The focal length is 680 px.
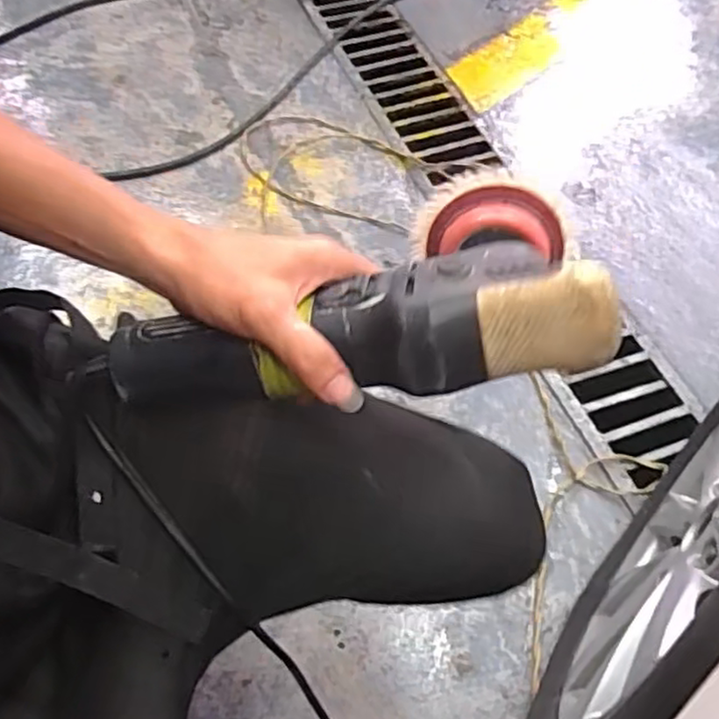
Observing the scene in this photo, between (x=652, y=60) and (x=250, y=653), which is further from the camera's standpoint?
(x=652, y=60)

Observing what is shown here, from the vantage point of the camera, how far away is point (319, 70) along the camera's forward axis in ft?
4.604

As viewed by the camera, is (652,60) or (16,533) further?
(652,60)

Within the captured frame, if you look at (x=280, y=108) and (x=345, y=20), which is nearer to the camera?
(x=280, y=108)

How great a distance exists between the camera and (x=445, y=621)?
2.605ft

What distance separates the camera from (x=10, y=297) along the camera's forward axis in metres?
0.509

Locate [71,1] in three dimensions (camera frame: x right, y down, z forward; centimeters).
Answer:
(-61.4, -76.3, 145.8)

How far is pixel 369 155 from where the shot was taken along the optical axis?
127.1 centimetres

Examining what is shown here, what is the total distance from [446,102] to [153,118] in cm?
57.0

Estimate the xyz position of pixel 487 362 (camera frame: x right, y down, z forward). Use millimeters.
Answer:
(70, 2, 373)

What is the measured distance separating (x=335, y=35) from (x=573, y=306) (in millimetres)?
1361

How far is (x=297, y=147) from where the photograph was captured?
49.42 inches

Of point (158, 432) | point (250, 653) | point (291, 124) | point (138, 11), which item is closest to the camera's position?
point (158, 432)

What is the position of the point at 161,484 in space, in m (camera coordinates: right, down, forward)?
(-0.143, 0.090, 0.495)

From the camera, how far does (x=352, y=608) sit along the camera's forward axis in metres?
0.791

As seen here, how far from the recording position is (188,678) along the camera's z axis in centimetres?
45.9

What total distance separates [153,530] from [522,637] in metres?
0.492

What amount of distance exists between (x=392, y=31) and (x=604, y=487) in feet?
3.619

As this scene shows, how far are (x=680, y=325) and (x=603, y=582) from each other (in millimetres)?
500

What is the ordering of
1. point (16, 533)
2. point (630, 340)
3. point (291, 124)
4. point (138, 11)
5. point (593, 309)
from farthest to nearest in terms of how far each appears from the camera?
point (138, 11) → point (291, 124) → point (630, 340) → point (16, 533) → point (593, 309)

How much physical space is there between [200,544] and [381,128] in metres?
1.029

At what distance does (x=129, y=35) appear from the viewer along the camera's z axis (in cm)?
139.9

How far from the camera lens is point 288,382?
0.400 metres
